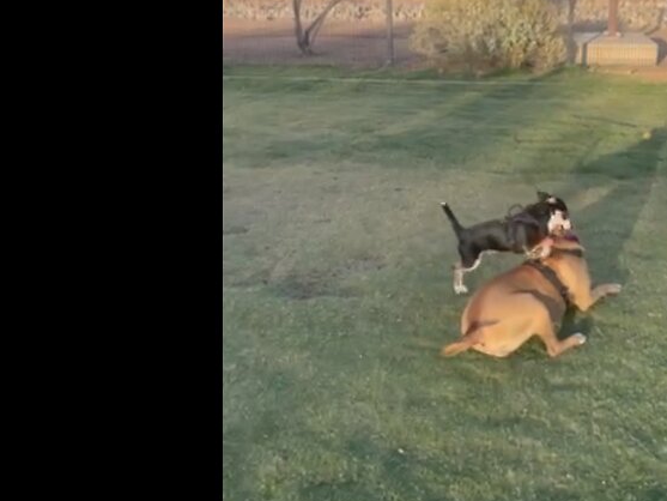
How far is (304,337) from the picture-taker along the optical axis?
2.52 m

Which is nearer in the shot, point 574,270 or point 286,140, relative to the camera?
point 574,270

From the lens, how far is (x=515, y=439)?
2.02m

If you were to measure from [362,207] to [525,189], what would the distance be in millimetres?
572

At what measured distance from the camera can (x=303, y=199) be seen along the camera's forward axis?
10.2 feet

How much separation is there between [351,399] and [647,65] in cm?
150

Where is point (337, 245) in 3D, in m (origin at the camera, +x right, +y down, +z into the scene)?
(0.01, -0.02, 3.07)

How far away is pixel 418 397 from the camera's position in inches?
87.9

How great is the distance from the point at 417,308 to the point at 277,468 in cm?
87

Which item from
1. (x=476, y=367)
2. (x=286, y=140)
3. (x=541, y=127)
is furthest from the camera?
(x=541, y=127)

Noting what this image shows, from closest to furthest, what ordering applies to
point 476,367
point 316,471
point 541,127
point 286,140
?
point 316,471
point 476,367
point 286,140
point 541,127

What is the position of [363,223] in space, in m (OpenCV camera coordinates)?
(0.10, -0.09, 3.21)

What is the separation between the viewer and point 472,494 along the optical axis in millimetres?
1843

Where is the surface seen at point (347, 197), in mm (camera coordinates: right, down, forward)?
(50, -190, 3383)

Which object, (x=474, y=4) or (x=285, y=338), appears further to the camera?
(x=474, y=4)

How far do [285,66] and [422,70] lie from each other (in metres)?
0.95

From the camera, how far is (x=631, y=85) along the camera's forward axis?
3088 mm

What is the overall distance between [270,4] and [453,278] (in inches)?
43.8

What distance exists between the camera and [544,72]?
12.3 feet

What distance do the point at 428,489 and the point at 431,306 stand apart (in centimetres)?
89

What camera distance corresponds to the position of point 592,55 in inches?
130

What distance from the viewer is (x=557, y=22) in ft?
10.8

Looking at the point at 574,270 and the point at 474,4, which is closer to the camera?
the point at 574,270
